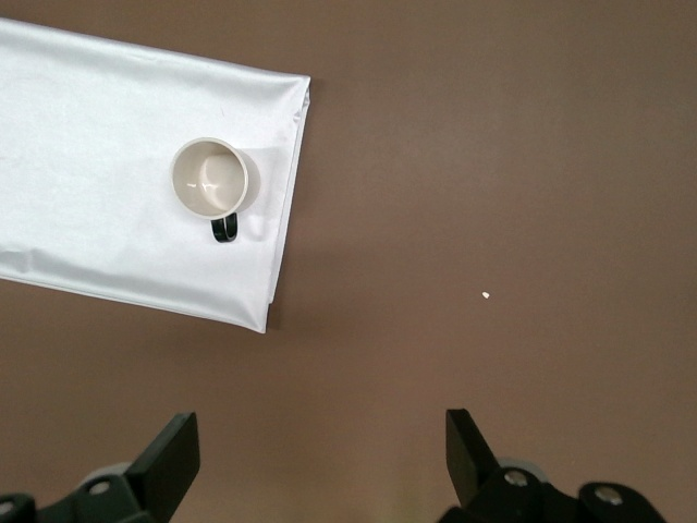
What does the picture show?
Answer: It shows a mug with a pale inside and a dark handle on a white cloth, on a brown surface, with black gripper fingers at the bottom.
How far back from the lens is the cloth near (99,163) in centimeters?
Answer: 57.6cm
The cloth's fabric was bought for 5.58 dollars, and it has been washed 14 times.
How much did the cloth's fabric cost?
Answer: 5.58 dollars
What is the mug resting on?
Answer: The mug is on the white cloth.
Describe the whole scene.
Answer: A white cloth lies on a plain brown surface at the upper left, with an empty mug on it. A tiny white speck sits alone on the bare surface to the right. Two black gripper fingers reach in from the bottom edge.
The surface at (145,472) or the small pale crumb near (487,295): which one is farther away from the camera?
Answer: the small pale crumb near (487,295)
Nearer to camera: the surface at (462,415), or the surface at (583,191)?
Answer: the surface at (462,415)
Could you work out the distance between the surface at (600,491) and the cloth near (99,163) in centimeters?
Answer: 65.5cm
